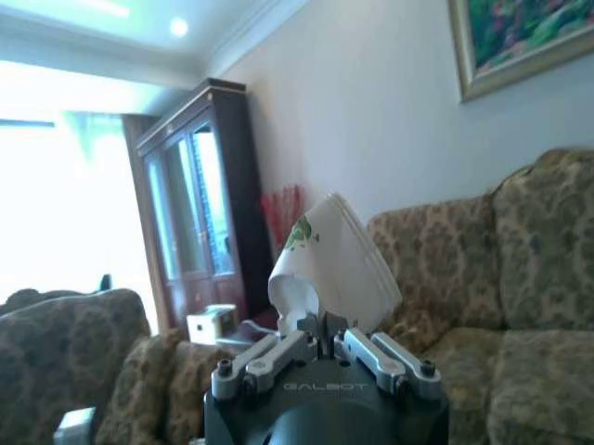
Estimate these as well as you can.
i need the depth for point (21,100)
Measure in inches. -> ~112.2 in
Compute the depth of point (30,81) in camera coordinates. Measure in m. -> ~2.620 m
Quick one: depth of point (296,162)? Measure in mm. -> ~2696 mm
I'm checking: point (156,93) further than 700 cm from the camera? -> no
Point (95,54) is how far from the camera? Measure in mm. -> ~2740 mm
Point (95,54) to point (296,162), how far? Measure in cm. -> ~199.1 cm
